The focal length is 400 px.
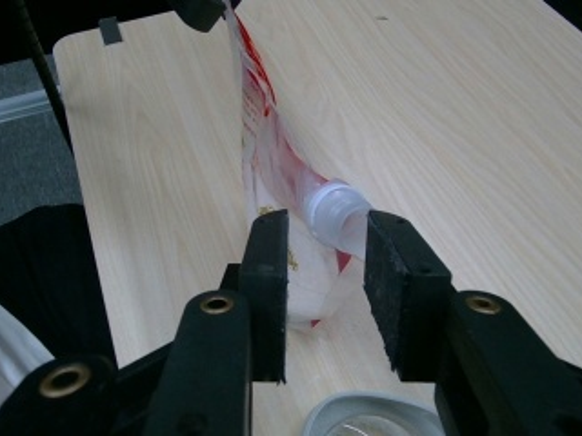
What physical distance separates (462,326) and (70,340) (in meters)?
0.38

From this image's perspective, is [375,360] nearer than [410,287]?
No

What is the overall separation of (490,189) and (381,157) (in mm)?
104

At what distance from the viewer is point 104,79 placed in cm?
42.5

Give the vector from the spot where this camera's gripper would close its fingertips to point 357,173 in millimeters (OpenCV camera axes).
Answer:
(52, -48, 257)

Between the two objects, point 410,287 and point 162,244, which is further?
point 162,244

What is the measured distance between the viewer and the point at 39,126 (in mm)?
1162

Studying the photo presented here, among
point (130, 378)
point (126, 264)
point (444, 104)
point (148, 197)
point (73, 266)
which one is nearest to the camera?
point (130, 378)

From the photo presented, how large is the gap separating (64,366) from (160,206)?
0.30 m

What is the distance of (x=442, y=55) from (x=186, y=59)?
0.959ft

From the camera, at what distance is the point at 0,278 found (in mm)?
372

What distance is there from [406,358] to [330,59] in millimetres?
421

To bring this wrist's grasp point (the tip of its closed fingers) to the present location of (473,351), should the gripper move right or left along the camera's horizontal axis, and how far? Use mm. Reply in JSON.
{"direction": "right", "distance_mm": 19}

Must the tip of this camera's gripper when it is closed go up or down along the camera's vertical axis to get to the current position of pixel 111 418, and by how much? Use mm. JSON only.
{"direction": "down", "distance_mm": 24}

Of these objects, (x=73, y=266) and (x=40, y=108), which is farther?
(x=40, y=108)

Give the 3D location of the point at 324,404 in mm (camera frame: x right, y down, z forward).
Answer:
(23, 125, 265)

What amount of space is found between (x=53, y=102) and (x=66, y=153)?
2.709ft

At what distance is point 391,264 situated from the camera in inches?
3.21

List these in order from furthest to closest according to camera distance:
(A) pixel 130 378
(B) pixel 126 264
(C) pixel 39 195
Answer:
(C) pixel 39 195 → (B) pixel 126 264 → (A) pixel 130 378

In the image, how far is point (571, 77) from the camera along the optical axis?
0.44m

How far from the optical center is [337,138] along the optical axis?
0.39 meters

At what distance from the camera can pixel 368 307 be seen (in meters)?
0.31

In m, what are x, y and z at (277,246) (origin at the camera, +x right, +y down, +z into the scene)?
(-0.003, 0.006, 0.087)

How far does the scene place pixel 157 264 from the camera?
0.32 meters

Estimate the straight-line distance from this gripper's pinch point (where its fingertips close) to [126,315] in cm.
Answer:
24.3

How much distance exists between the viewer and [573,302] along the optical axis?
12.24 inches

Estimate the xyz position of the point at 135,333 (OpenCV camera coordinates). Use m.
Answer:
(-0.116, 0.086, 0.295)
